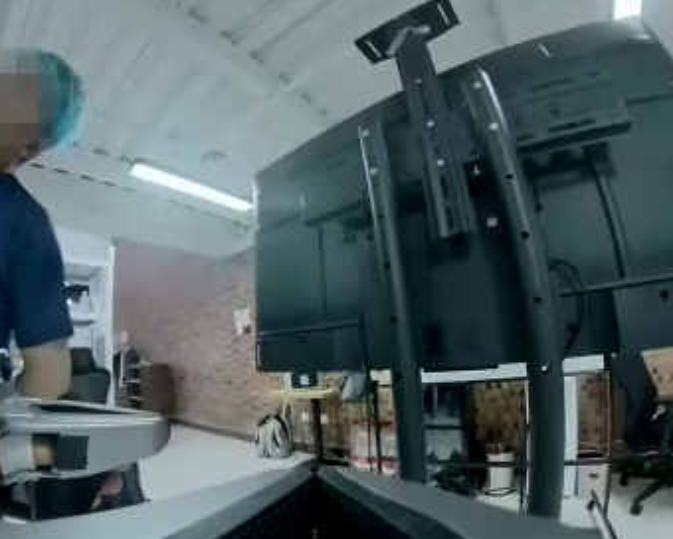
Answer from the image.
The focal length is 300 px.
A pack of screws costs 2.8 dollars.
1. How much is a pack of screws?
2.8 dollars
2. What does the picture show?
A room with a brick wall, seen from behind a large black screen on a stand, with a person in a dark blue top and teal hair cover on the left.
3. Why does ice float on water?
Ice is less dense than liquid water.
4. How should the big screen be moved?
Slowly, holding its frame or stand.
5. Quick one: depth of the point at (151,252)? Round it. Answer in a sentence.
The distance from the camera to the point at (151,252) is 4.9 m.
6. Would you say the point at (311,131) or the stand at pixel (537,280) is farther from the camera? Answer in a sentence.
Depth comparison of the point at (311,131) and the stand at pixel (537,280): the farther is the point at (311,131).
